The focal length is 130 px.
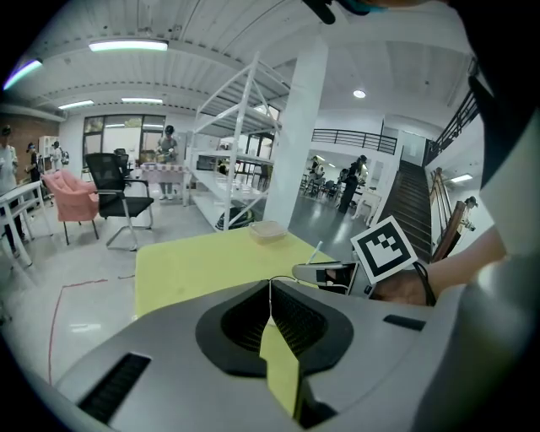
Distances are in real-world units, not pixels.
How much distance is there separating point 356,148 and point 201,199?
5.999 meters

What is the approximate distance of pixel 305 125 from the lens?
102.9cm

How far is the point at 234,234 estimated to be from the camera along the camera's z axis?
53.2cm

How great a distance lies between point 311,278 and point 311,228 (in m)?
1.807

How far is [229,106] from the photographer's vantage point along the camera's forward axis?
1.610 meters

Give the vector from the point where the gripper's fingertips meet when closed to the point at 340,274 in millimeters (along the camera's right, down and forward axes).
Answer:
(92, 28, 50)

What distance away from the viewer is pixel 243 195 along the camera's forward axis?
1304 millimetres

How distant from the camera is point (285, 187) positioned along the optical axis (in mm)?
1240

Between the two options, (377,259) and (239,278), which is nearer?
(377,259)

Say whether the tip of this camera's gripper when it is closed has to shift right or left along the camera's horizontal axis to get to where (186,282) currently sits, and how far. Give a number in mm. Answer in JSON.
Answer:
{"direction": "left", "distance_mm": 224}

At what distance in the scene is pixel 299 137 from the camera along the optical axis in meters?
1.059

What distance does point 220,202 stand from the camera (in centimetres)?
228.9

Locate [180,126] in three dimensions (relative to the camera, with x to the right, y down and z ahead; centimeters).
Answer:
(-315.3, -326.2, 342.2)

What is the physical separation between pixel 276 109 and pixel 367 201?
6016 mm

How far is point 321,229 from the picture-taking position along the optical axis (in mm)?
1922

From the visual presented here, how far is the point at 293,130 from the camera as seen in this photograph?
102.8 centimetres

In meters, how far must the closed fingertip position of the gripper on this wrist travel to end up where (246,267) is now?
0.307

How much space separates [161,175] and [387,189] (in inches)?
157.57

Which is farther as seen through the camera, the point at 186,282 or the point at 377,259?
the point at 186,282

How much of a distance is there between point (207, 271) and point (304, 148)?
1.271 m

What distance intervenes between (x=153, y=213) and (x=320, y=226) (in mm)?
2802

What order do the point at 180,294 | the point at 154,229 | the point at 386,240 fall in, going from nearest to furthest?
the point at 386,240, the point at 180,294, the point at 154,229

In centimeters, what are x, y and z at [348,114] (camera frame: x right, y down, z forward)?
(351.7, -461.7, 423.0)

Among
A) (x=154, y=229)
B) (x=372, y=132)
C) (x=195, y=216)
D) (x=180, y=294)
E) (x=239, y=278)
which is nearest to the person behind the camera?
(x=180, y=294)

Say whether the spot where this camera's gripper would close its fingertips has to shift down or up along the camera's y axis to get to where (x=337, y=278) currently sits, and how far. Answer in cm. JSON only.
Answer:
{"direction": "down", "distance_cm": 3.4}

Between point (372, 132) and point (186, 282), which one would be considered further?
point (372, 132)

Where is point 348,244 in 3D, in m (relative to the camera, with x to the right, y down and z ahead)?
(1.114, 0.379, 1.640)
